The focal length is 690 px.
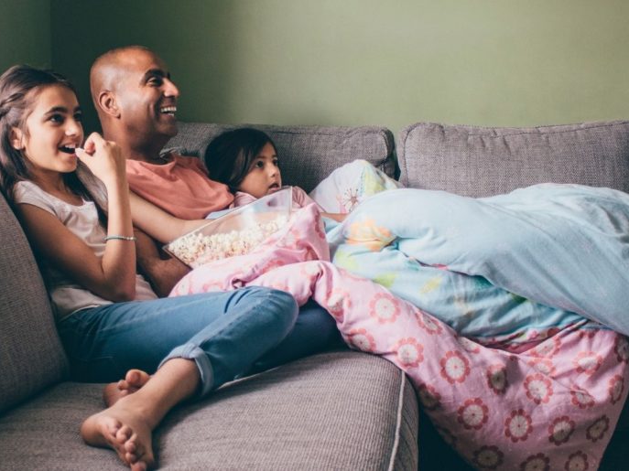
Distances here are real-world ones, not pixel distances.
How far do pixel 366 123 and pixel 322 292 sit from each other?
1.29 metres

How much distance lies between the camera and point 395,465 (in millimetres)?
900

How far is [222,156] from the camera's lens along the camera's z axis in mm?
2001

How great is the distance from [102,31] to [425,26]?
1.16 meters

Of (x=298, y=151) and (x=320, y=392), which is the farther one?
(x=298, y=151)

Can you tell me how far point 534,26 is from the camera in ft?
7.84

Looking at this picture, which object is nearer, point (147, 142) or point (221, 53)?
point (147, 142)

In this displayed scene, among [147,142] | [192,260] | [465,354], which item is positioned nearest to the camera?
[465,354]

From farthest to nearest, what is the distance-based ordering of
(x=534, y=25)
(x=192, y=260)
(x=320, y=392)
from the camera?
(x=534, y=25)
(x=192, y=260)
(x=320, y=392)

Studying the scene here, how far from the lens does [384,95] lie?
2477mm

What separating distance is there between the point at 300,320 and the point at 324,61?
1420 mm

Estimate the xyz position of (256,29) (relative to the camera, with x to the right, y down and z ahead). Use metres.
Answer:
(-0.21, -0.74, 2.47)

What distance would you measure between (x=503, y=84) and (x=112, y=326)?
1.70 meters

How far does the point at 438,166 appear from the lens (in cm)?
208

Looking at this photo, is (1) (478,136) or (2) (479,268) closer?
(2) (479,268)

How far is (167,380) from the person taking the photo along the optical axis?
3.28ft

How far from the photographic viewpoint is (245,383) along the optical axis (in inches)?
44.9

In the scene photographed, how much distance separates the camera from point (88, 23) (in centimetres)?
249

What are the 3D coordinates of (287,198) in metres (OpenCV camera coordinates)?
(-0.06, -0.09, 1.61)

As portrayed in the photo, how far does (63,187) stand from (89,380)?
0.45m

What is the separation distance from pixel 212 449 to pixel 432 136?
146 centimetres

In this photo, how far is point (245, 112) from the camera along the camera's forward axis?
8.26ft

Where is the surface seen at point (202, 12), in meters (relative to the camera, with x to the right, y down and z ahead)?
(-0.40, -0.80, 2.46)
